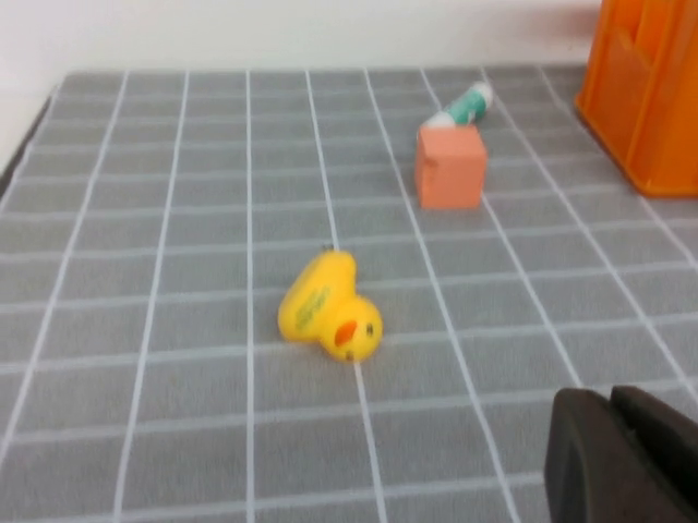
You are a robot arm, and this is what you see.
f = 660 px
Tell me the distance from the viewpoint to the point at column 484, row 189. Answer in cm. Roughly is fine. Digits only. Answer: 42
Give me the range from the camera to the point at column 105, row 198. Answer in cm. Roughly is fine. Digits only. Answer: 41
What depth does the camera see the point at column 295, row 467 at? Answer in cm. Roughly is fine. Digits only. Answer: 26
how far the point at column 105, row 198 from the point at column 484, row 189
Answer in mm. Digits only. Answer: 238
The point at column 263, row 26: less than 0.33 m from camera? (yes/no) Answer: No
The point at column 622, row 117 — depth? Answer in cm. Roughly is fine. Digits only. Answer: 44
